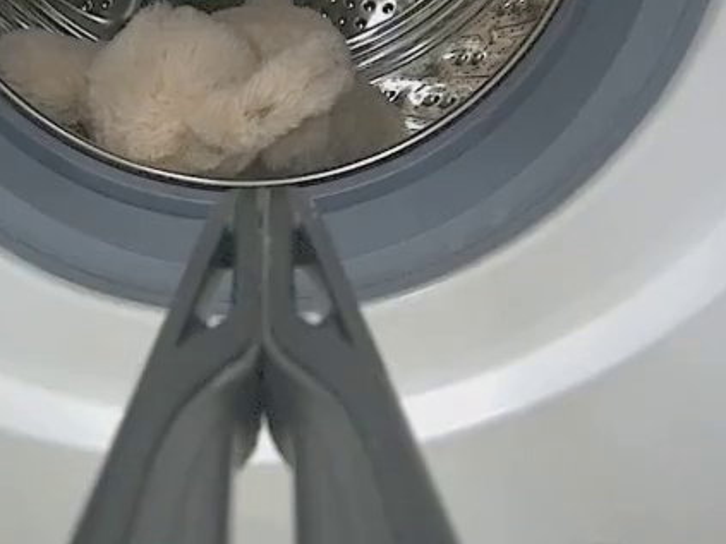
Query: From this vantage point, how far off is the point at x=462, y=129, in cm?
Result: 41.4 centimeters.
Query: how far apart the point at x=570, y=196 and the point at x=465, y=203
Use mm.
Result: 45 millimeters.
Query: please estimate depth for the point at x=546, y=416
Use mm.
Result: 432 millimeters.
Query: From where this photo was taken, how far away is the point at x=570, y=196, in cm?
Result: 37.7 centimeters.
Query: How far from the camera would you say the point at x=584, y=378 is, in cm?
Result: 41.7 centimeters.
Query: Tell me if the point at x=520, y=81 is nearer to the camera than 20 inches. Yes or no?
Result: Yes.
